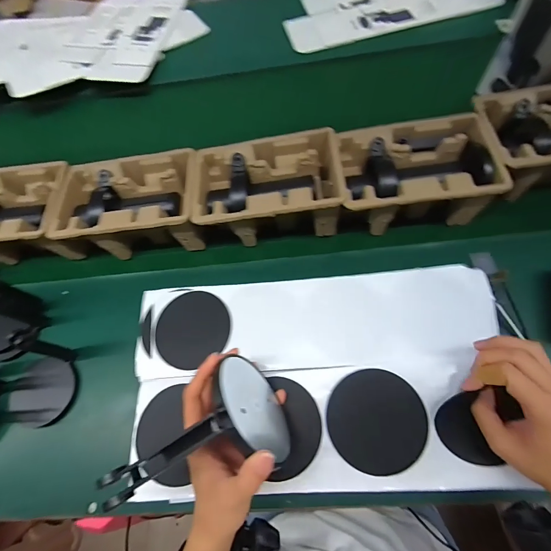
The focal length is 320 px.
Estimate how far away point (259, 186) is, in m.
0.470
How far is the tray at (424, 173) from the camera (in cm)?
49.6
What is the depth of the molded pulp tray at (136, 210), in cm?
54.3
